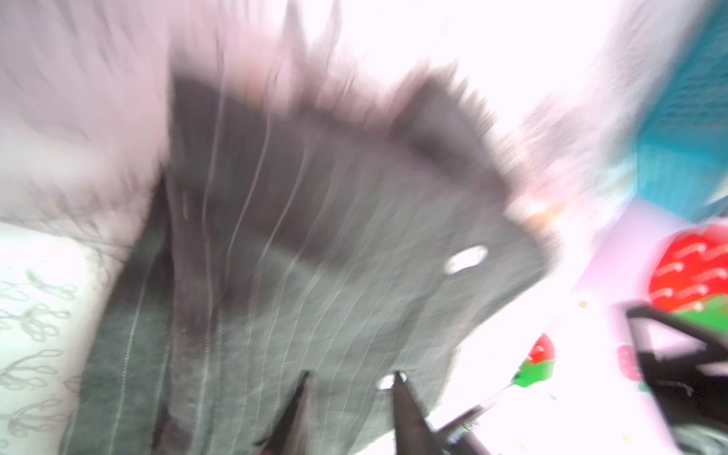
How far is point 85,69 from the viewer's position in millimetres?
68

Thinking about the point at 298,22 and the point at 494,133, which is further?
the point at 494,133

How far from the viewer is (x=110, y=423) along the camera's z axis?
10.9 centimetres

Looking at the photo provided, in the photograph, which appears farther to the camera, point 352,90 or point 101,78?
point 352,90

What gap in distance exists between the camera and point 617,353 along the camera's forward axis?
53.7 centimetres

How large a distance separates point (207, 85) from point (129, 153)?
1.23 inches

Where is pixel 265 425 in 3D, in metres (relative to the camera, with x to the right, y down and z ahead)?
(-0.054, 0.107, 0.156)

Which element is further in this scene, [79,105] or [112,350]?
[112,350]

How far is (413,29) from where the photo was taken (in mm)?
114

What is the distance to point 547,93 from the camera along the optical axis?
198 millimetres

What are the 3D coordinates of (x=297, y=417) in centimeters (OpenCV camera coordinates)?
(-1.6, 4.8, 7.3)

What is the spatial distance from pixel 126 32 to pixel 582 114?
0.342 meters

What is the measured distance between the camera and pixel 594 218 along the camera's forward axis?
448 millimetres

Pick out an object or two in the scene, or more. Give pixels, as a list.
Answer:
- striped cloth (315,256)

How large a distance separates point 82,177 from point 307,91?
0.076 meters

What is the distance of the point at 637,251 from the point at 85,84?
802mm

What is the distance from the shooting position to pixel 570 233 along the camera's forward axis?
0.403 metres

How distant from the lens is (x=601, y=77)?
239 millimetres
